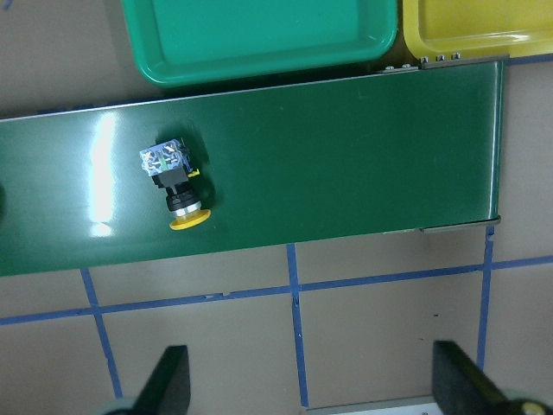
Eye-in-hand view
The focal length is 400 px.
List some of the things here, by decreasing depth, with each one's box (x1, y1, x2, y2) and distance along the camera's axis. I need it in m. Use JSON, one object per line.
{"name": "yellow plastic tray", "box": [404, 0, 553, 58], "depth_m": 0.402}
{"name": "green plastic tray", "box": [123, 0, 397, 87], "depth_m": 0.401}

